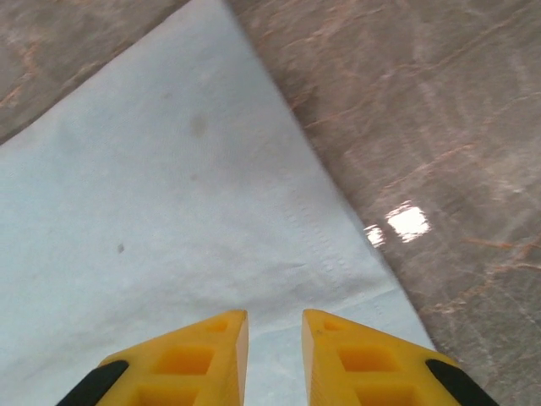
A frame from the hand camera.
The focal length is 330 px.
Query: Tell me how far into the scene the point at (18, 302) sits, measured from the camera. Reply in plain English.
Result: The point at (18, 302) is at a depth of 15.8 centimeters.
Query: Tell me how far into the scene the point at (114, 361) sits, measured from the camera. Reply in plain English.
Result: The point at (114, 361) is at a depth of 6.3 centimeters.
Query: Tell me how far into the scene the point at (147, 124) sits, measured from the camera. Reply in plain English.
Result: The point at (147, 124) is at a depth of 13.4 centimeters.
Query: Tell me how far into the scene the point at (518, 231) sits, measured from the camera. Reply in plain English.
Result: The point at (518, 231) is at a depth of 14.5 centimeters.
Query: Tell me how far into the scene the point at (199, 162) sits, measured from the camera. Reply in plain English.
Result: The point at (199, 162) is at a depth of 13.8 centimeters.
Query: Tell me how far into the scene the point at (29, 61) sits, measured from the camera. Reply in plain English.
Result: The point at (29, 61) is at a depth of 12.7 centimeters.
